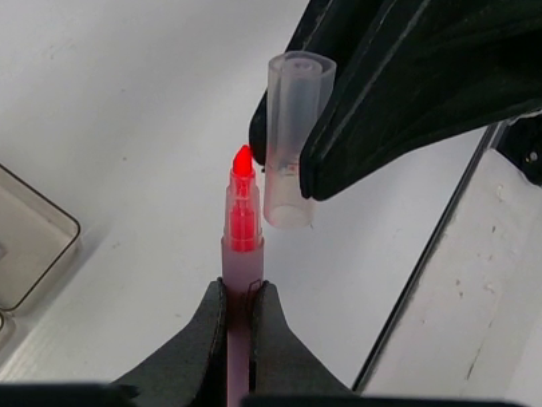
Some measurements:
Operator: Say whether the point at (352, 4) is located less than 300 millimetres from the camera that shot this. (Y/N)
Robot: Y.
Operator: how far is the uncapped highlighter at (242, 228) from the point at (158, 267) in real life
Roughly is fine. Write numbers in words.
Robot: Three hundred twenty-eight millimetres.
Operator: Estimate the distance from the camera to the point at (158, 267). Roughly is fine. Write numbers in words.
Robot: Four hundred thirty-eight millimetres.
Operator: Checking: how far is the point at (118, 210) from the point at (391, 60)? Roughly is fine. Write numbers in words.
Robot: Three hundred seventy millimetres.
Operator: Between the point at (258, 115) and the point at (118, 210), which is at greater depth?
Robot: The point at (118, 210).
